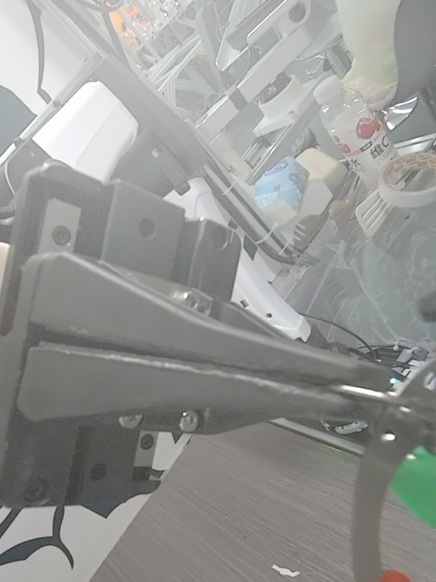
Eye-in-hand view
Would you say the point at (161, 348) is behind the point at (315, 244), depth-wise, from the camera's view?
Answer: No.
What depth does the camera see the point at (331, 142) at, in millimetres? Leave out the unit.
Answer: 1193
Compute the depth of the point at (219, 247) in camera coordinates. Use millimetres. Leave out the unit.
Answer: 169
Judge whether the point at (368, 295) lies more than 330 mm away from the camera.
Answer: Yes.
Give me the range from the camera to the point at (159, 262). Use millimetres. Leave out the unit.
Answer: 159
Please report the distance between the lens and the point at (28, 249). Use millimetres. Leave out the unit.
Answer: 143
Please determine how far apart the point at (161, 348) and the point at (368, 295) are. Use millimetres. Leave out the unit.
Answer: 653
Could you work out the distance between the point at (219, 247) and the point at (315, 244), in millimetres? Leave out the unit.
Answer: 761
